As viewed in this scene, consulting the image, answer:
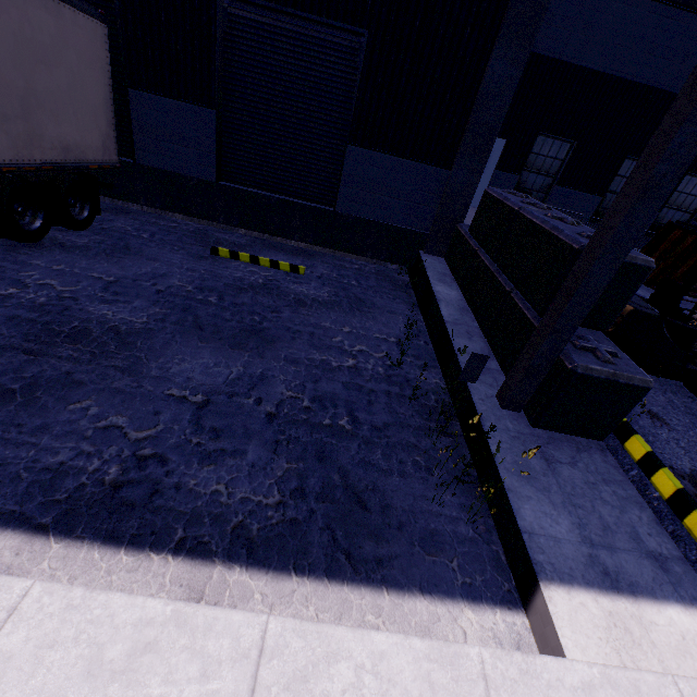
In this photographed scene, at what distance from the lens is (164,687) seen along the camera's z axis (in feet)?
5.39

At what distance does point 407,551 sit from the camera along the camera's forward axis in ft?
9.77

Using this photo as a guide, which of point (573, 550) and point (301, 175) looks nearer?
point (573, 550)

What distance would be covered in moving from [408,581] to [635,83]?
1690cm

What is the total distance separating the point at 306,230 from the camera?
919cm

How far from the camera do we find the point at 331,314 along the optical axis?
670cm

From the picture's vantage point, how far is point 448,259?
8.67 meters

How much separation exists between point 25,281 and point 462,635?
23.3ft

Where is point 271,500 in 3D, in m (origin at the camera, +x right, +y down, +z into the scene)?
(-0.68, 1.35, 3.11)

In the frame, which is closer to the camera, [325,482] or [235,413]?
[325,482]

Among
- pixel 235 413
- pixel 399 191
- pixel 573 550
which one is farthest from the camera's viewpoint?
pixel 399 191

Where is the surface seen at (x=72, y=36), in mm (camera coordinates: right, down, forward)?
(-4988, -5638, 6297)

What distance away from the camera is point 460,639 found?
2.50 m

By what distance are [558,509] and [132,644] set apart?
3432 mm

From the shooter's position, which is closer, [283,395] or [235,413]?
[235,413]

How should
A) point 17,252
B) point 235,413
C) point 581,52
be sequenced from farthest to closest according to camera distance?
point 581,52
point 17,252
point 235,413

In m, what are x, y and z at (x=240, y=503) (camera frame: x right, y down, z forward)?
(-0.94, 1.34, 3.02)

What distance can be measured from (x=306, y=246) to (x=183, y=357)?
23.1 feet

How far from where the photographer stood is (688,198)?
45.3 feet

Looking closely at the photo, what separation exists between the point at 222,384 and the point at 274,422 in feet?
2.88

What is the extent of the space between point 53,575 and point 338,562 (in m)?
1.93

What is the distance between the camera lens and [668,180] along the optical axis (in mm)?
2898

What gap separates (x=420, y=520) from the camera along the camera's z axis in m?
3.27
